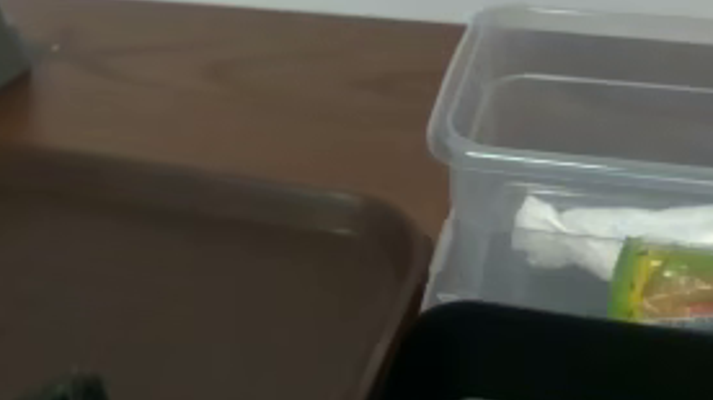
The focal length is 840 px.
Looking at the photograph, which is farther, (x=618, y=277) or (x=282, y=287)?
(x=282, y=287)

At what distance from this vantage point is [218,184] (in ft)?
1.405

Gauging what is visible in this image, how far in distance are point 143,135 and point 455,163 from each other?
27.2cm

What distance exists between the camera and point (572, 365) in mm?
303

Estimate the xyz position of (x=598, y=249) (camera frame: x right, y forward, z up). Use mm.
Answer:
(86, 291, -18)

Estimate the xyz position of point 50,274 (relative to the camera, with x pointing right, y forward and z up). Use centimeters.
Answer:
(-12.9, 39.5, -3.1)

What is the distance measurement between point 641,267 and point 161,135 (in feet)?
0.982

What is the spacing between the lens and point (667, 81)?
0.367m

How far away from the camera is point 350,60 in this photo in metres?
0.574

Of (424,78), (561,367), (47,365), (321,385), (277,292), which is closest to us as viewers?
(561,367)

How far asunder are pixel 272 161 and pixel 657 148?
8.13 inches

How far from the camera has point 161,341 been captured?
1.169ft

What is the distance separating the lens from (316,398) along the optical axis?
324 mm

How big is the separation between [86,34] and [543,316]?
44.4 cm

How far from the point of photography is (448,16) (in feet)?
2.038

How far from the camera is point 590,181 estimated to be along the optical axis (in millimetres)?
265

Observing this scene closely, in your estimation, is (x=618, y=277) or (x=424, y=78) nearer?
(x=618, y=277)

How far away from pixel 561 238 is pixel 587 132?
0.115m

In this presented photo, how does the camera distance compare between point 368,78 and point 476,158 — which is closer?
point 476,158

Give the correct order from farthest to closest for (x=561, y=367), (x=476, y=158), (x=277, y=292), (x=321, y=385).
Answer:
(x=277, y=292)
(x=321, y=385)
(x=561, y=367)
(x=476, y=158)

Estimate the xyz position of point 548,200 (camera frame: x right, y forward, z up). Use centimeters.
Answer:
(6.5, 27.5, 0.0)

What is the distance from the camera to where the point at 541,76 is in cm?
37.7
